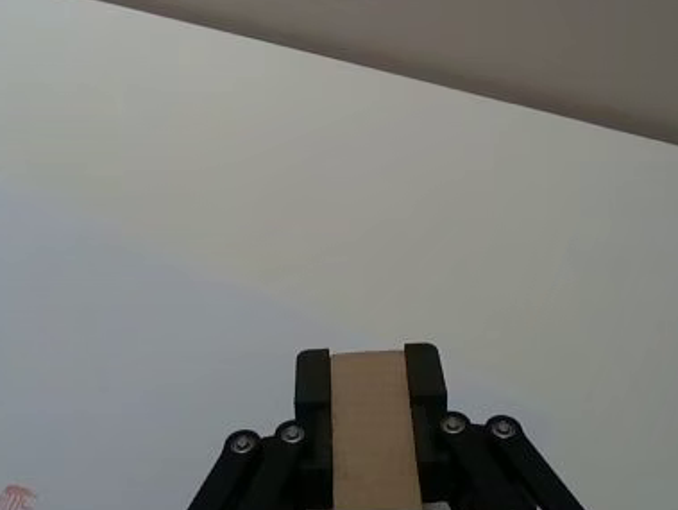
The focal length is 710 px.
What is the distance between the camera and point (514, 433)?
14.7cm

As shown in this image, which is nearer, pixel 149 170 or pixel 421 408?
pixel 421 408

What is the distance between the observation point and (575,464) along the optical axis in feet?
0.62

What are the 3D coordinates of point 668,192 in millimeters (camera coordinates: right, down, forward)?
(120, -23, 253)

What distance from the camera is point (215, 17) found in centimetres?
33.8

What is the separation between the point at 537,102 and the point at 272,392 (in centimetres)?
18.5

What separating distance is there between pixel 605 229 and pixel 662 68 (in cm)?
8.7

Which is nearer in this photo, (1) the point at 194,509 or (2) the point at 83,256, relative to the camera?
(1) the point at 194,509

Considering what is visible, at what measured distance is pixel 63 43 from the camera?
0.29 meters

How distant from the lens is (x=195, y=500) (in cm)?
13.8

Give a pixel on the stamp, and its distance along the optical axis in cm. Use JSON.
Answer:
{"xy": [372, 432], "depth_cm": 15.1}

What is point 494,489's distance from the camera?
0.441ft

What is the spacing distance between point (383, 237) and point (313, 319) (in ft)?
0.13

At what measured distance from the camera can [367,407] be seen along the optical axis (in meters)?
0.15

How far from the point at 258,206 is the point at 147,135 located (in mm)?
56

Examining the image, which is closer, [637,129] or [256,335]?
[256,335]

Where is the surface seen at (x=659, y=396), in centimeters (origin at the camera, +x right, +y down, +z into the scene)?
(9.0, 4.0, 20.1)

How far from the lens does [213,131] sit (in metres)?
0.26
